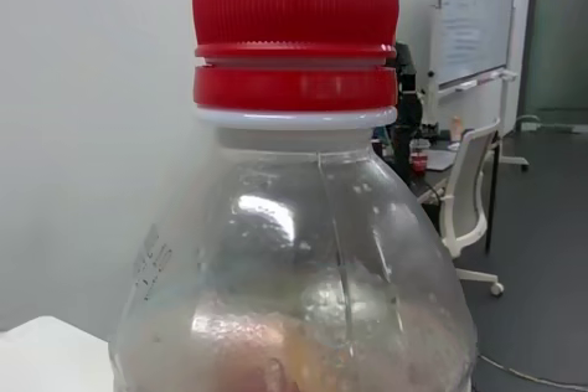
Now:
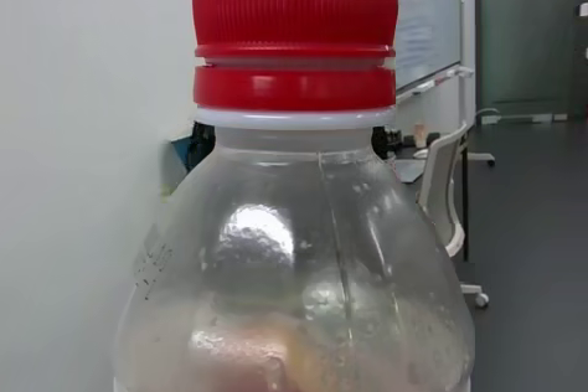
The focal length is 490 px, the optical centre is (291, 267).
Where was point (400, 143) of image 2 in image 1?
[436, 135]
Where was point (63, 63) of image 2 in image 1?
[148, 32]
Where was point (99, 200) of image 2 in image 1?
[164, 155]
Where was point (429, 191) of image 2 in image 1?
[457, 181]
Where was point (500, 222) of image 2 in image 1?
[525, 223]
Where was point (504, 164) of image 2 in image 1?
[538, 169]
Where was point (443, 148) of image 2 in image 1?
[474, 141]
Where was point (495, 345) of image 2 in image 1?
[504, 329]
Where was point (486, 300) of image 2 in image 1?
[501, 290]
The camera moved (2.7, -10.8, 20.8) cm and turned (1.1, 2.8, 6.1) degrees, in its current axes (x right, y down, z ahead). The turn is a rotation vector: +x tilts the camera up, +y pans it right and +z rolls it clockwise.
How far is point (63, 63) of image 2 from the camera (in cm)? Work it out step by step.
Match in image 1: (148, 32)
Lens distortion: small
Without the rotation = (148, 32) rotated by (-1.1, -2.8, -6.1) degrees = (99, 57)
Shift in x = 99 − 63 = 36 px
Pixels from centre = 99 − 291 = -192 px
Depth = (focal length × move right − pixels from centre × move ahead) ÷ shift = (490 × 2.7 − (-192) × 20.8) ÷ 36 = (1323 − (-3993.6)) ÷ 36 = 5316.6 ÷ 36 = 147.7 cm
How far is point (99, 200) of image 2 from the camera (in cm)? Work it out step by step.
Match in image 1: (164, 155)
Lens distortion: small
Without the rotation = (164, 155) rotated by (-1.1, -2.8, -6.1) degrees = (128, 179)
Shift in x = 128 − 99 = 29 px
Pixels from centre = 128 − 291 = -163 px
Depth = (focal length × move right − pixels from centre × move ahead) ÷ shift = (490 × 2.7 − (-163) × 20.8) ÷ 29 = (1323 − (-3390.4)) ÷ 29 = 4713.4 ÷ 29 = 162.5 cm
